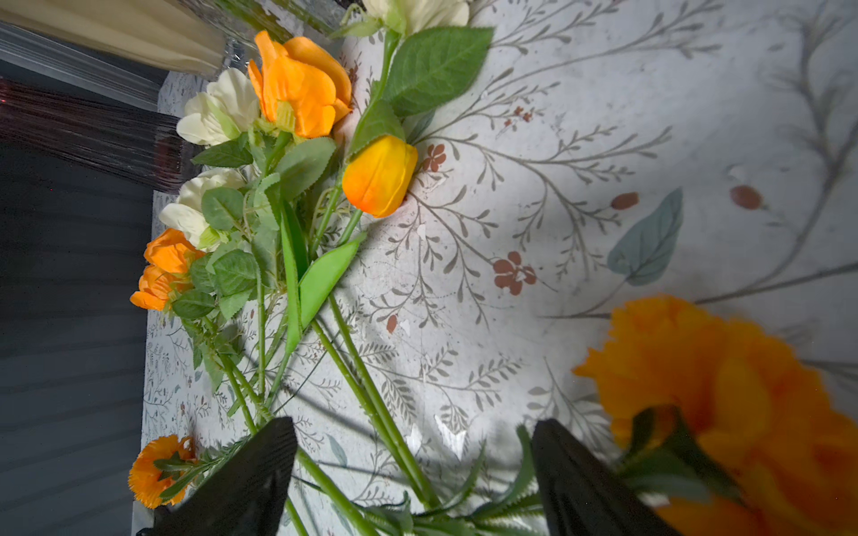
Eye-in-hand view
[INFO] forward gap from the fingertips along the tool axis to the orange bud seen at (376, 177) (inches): 3.8
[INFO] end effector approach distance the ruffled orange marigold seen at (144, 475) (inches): 5.3
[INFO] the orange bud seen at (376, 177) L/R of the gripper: left
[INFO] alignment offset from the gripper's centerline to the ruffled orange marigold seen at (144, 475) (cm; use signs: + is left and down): (30.4, 26.1)
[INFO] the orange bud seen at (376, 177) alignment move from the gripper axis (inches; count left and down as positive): (0.9, -2.1)
